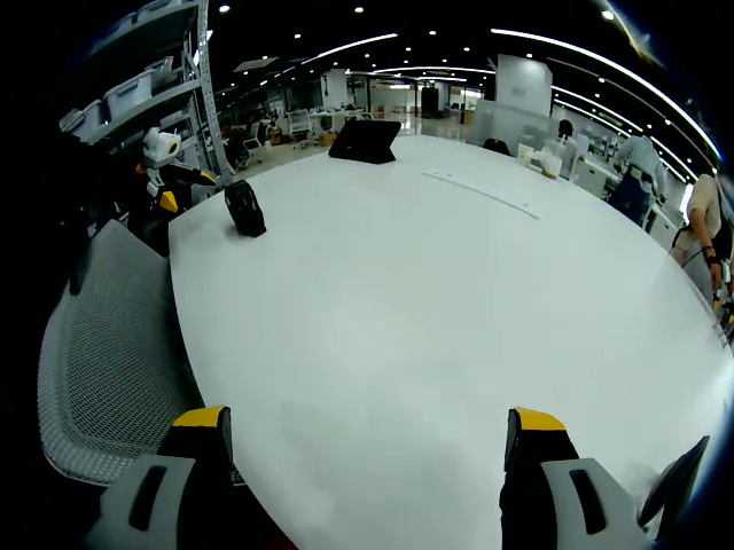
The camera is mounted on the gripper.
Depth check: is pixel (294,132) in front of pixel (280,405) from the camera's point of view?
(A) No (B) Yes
A
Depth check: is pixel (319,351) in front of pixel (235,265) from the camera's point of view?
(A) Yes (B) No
A
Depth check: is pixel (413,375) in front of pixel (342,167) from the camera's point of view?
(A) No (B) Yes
B
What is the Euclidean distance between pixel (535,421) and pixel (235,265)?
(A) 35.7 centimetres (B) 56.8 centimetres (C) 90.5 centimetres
A
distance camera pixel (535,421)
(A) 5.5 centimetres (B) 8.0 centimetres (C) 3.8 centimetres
B
